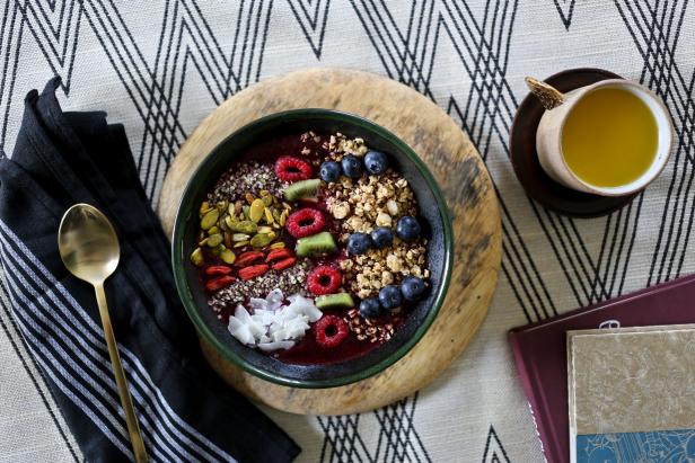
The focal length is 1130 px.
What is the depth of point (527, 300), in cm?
73.6
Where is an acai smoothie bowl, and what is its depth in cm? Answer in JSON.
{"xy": [313, 249], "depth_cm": 69.2}
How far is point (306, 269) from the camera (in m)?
0.698
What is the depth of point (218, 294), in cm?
69.7
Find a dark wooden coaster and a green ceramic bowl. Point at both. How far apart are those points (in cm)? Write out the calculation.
Dark wooden coaster: pixel (530, 156), depth ≈ 71.2 cm
Green ceramic bowl: pixel (431, 231), depth ≈ 69.9 cm
Offset across the image ≈ 8.0 cm
Depth offset = 71.2 − 69.9 = 1.3 cm
Total distance = √(offset across the image² + depth offset²) = √(8.0² + 1.3²) = 8.1 cm
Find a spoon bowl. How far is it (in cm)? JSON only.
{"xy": [88, 243], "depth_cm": 69.6}
